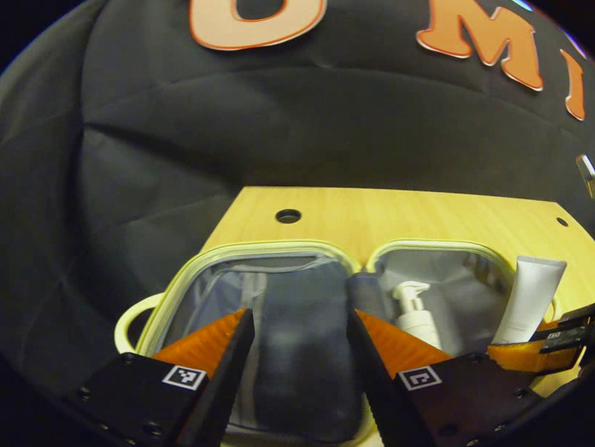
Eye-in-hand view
farther of the spot at x=177, y=86 and the spot at x=241, y=303 - the spot at x=177, y=86
measured distance the spot at x=411, y=199 to the spot at x=177, y=86 - 64.7 cm
nearest pick (the spot at x=429, y=155, the spot at x=231, y=249) - the spot at x=231, y=249
the spot at x=411, y=199 depth from viewpoint - 55.5 cm
distance from camera to the spot at x=324, y=100 - 40.8 cm
